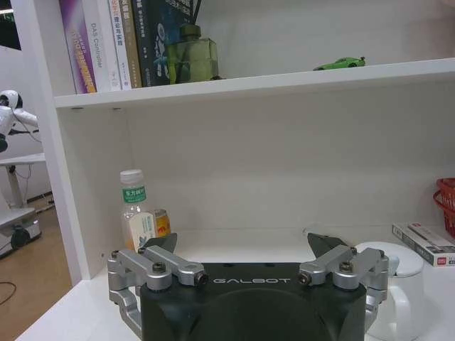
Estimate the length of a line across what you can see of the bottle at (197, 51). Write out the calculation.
True span: about 9.5 cm
Edge pixels: (167, 55), (216, 50)
Apparent span = sqrt((216 - 167)^2 + (55 - 50)^2) = 49 px
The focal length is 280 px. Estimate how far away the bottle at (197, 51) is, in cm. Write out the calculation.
Depth = focal length * true span / apparent span = 280 * 9.5 / 49 = 54.3 cm
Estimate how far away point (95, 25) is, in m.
0.49
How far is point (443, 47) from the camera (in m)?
0.57
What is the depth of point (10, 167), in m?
3.16
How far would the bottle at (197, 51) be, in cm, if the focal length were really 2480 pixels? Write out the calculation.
Depth = focal length * true span / apparent span = 2480 * 9.5 / 49 = 480.8 cm
